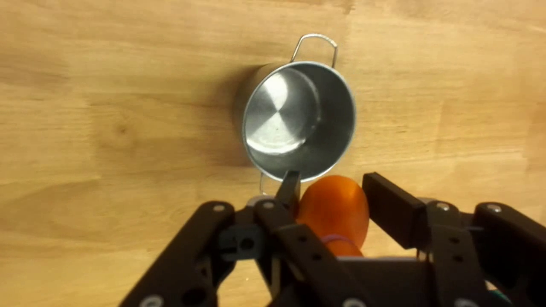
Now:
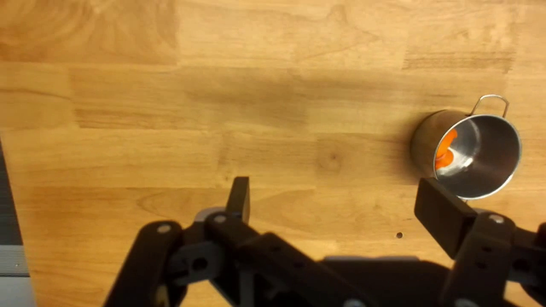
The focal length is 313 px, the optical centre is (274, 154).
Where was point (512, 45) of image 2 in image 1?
out of view
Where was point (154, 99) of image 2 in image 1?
out of view
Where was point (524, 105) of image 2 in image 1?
[370, 58]
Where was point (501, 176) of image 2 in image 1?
[337, 149]
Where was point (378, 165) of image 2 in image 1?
[192, 140]
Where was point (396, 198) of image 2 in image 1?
[225, 184]
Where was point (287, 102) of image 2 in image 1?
[23, 40]
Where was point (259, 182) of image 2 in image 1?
[0, 174]
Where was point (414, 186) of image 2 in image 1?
[246, 167]
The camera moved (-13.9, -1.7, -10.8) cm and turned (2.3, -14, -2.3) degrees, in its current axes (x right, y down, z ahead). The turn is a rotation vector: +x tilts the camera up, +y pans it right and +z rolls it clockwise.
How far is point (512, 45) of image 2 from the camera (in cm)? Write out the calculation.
In image 1: out of view, so can't triangulate
Depth ≈ 37.3 cm
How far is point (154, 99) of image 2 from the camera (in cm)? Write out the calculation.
In image 1: out of view, so can't triangulate
Depth ≈ 38.2 cm
